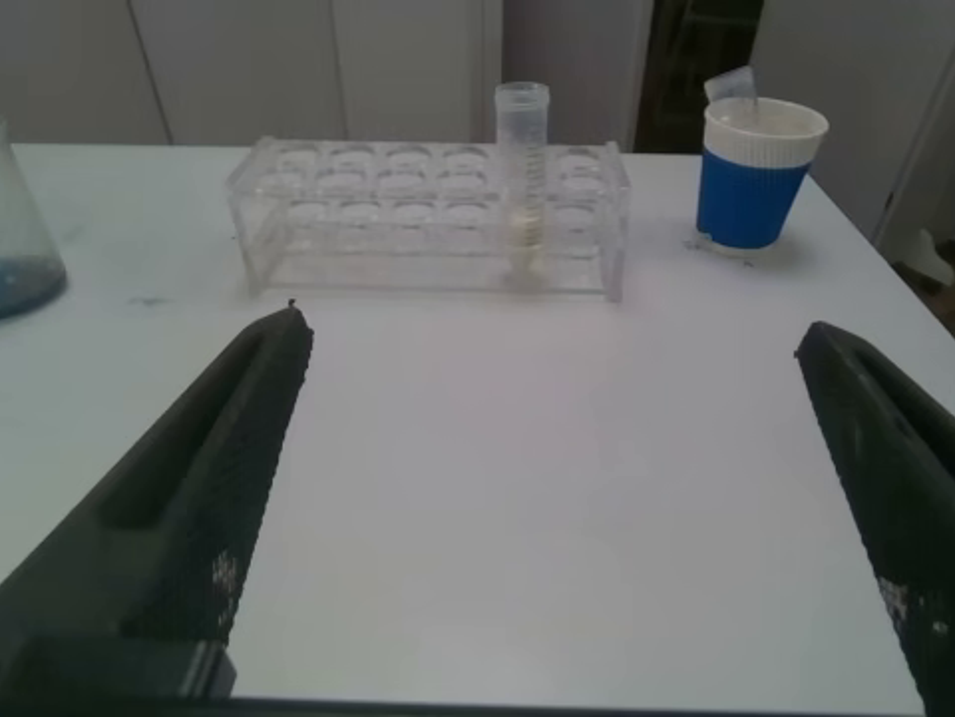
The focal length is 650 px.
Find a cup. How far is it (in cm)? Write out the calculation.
Position in the image: (764, 132)
Opposite edges: (755, 251), (767, 98)
Apparent size = √((767 − 755)² + (251 − 98)²) = 153 px
Actual size ≈ 10.2 cm
Depth = focal length × actual size ÷ apparent size = 650 × 10.2 ÷ 153 = 43.3 cm
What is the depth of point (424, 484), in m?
0.298
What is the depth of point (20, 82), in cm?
120.1
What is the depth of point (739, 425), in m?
0.330
